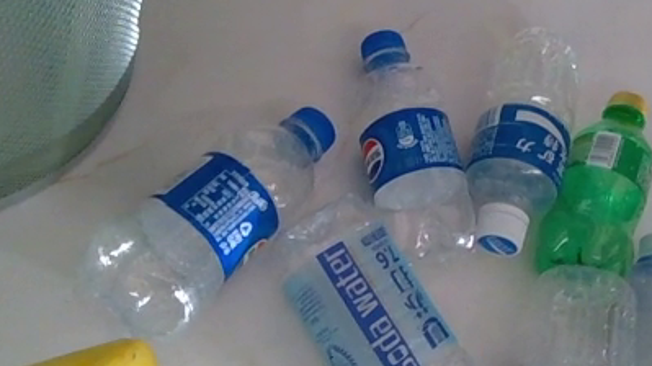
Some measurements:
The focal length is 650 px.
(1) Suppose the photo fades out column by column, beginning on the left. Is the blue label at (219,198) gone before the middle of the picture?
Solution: Yes.
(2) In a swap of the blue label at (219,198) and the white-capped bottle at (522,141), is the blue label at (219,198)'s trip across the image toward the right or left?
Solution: Right.
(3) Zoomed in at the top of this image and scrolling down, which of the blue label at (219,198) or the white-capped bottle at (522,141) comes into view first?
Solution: The white-capped bottle.
